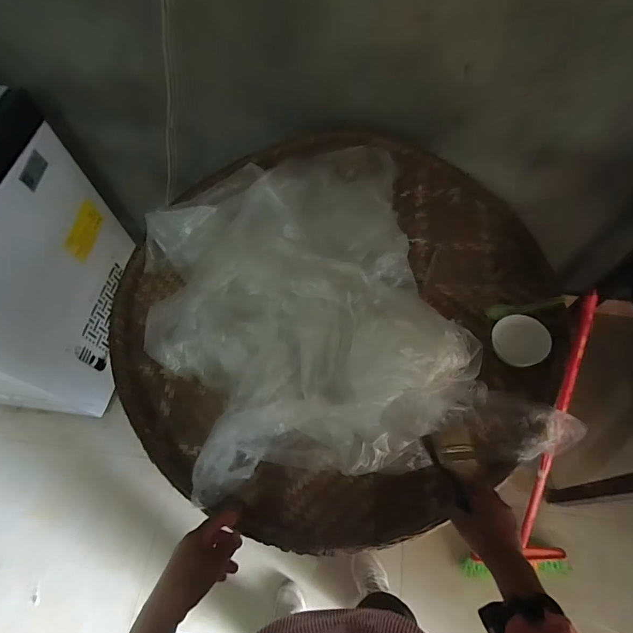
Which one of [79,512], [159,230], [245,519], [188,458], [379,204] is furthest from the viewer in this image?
[79,512]

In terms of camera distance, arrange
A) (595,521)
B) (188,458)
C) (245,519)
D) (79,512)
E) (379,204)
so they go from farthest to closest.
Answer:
(595,521) > (79,512) > (379,204) > (188,458) > (245,519)

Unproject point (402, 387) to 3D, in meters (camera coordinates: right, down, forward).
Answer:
(0.154, 0.130, 0.650)

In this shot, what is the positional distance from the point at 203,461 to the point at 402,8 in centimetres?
97.9

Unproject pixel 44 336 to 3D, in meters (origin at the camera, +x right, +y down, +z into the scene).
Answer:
(-0.801, 0.066, 1.131)

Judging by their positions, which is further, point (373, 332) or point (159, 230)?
point (159, 230)

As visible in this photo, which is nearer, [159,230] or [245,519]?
[245,519]

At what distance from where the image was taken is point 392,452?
63.2 centimetres

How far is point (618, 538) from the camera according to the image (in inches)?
54.33

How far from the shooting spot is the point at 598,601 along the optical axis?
1.41m

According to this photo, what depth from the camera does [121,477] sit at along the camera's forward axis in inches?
53.11

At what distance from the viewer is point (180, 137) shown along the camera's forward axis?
3.274 ft

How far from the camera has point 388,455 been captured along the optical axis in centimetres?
63.1

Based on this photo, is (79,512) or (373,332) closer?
(373,332)

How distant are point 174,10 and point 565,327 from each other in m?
1.02

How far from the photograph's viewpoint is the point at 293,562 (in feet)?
3.84

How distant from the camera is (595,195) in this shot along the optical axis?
1162 mm

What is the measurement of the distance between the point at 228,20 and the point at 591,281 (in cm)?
141.5

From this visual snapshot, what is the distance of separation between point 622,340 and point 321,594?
1.44 metres

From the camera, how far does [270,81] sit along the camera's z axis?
932mm

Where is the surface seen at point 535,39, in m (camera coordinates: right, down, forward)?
(0.463, -0.577, 0.815)

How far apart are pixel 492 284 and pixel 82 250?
1.21m

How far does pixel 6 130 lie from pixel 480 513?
1.26m
